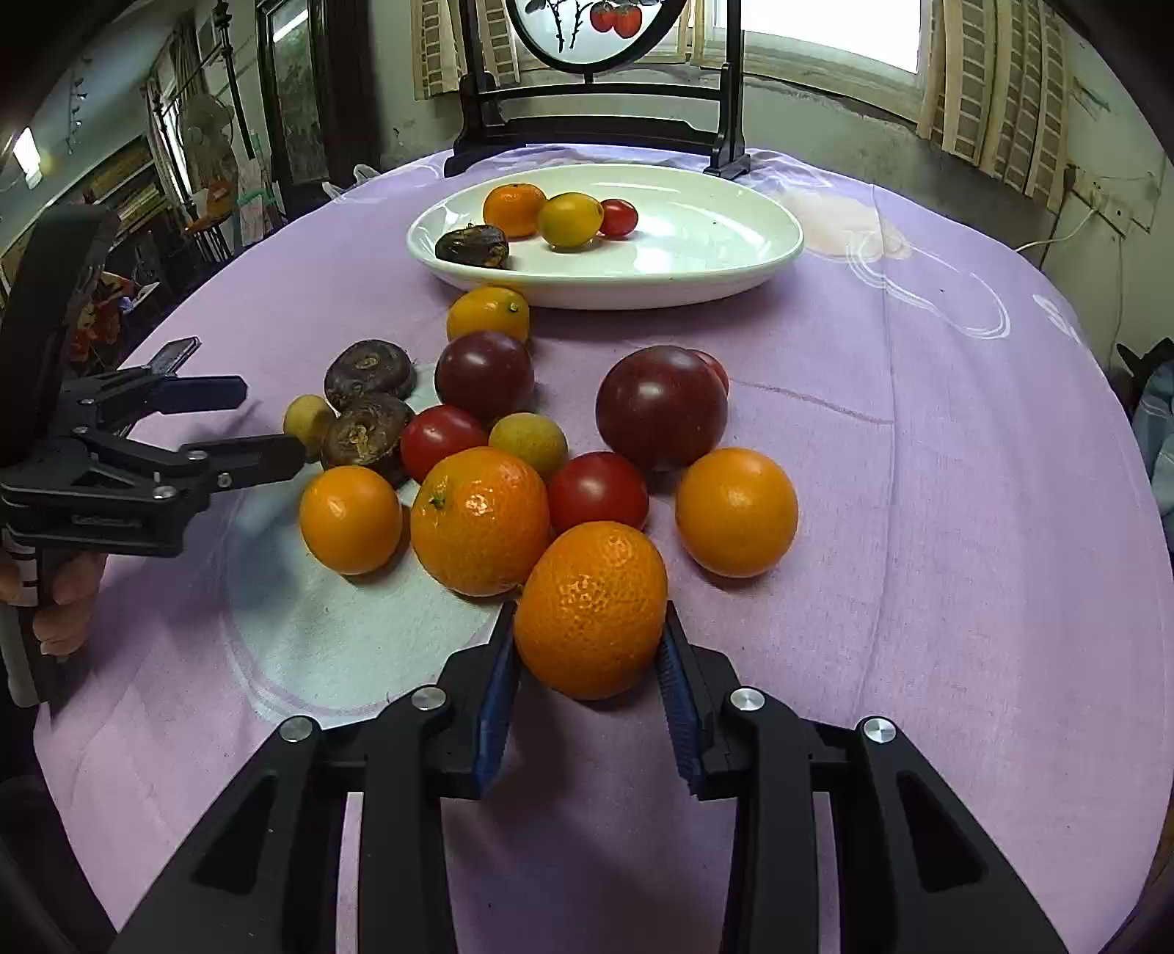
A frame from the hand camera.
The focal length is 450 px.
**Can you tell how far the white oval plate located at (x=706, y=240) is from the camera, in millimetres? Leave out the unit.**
270

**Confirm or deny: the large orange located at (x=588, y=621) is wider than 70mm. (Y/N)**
N

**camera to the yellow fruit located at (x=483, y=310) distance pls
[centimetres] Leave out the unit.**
17.5

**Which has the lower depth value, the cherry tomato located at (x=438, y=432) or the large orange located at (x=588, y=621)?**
large orange

